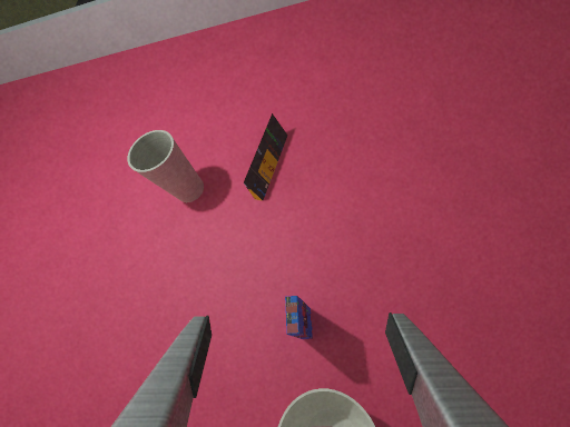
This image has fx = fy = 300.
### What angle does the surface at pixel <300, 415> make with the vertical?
29°

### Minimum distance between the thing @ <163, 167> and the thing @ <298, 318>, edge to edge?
234 mm

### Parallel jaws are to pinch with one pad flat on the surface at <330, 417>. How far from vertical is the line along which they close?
0°

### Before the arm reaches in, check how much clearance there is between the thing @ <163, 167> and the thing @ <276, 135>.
88 mm

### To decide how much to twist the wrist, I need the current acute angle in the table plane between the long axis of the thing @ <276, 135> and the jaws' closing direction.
71°

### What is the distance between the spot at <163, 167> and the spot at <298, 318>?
259 mm

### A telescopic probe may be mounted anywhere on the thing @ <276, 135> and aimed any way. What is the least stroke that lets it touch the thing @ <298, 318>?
170 mm

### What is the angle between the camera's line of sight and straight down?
29°

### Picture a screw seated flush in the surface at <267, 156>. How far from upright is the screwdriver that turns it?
74°

